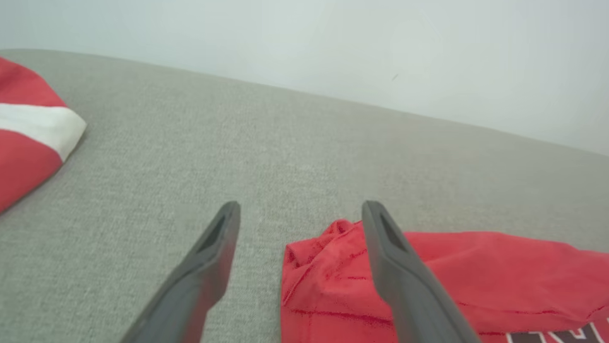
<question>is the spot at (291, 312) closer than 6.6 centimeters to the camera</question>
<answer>No</answer>
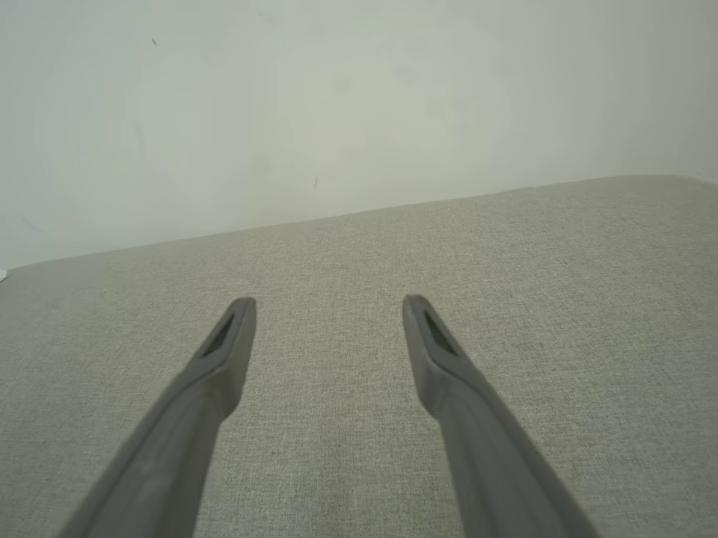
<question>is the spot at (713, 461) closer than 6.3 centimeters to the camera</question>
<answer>No</answer>
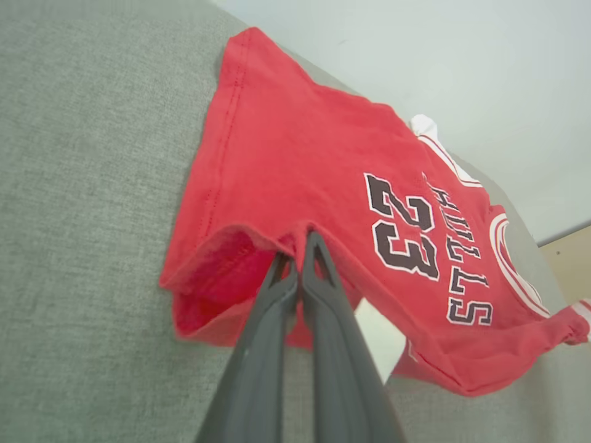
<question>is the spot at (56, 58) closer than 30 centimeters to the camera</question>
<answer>Yes</answer>
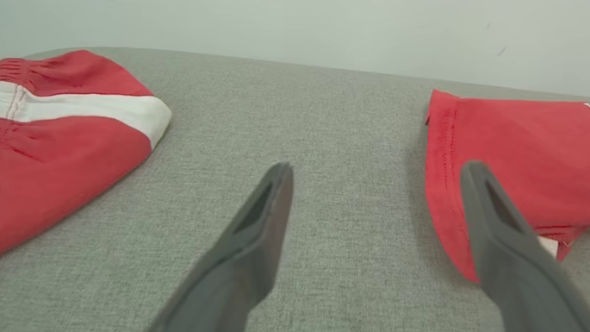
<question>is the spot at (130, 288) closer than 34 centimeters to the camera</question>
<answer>Yes</answer>
